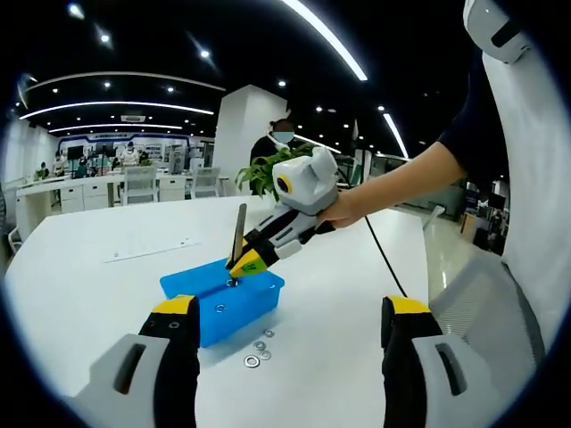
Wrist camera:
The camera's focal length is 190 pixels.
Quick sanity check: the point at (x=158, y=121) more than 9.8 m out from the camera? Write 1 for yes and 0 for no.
0

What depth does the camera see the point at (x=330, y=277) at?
about 0.408 m

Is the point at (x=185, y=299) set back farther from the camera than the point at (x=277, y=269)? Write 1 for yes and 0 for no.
0

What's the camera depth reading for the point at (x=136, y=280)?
about 0.264 m

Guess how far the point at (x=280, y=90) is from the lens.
about 3.439 m

